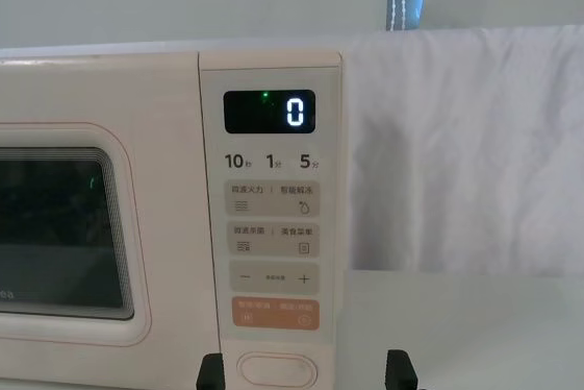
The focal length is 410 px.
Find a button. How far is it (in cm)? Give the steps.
Pixel: (279, 369)
Edges: (237, 367), (316, 372)
Span in pixels = sqrt((316 - 237)^2 + (372 - 367)^2) = 79 px
Physical span ≈ 5.7 cm
Depth = focal length * physical span / span in pixels = 410 * 5.7 / 79 = 29.6 cm
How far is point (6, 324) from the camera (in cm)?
31.6
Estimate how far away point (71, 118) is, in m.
0.253
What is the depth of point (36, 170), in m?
0.272
